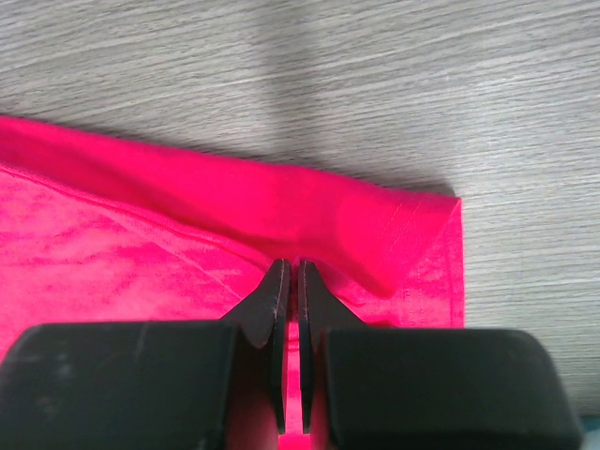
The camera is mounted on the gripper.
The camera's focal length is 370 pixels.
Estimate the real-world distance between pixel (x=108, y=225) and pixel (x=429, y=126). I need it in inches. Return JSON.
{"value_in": 6.9}
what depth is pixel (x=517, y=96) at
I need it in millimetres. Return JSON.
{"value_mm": 149}
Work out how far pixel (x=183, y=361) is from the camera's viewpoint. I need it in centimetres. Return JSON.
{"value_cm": 3.5}
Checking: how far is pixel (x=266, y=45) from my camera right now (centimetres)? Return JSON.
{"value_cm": 15.3}
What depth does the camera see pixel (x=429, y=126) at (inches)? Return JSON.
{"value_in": 6.2}
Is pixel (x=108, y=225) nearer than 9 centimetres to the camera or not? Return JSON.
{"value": false}
